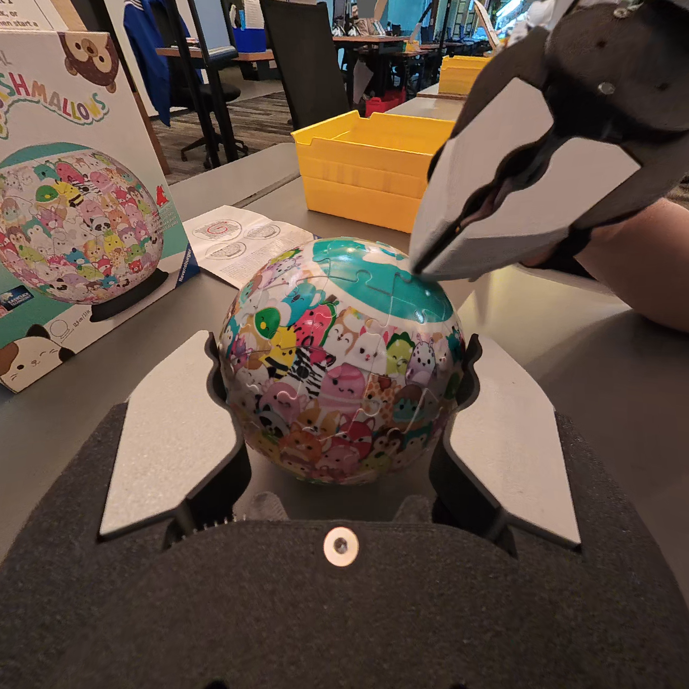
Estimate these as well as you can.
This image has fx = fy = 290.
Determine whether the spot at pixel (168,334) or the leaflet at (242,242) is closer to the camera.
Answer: The spot at pixel (168,334)
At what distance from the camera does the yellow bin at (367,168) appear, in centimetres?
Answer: Approx. 38 cm
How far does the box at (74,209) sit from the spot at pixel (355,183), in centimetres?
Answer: Approx. 31 cm
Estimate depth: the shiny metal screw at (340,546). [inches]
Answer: Approx. 2 in
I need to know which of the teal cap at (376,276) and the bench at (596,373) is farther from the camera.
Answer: The bench
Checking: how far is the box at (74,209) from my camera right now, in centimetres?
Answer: Approx. 22 cm
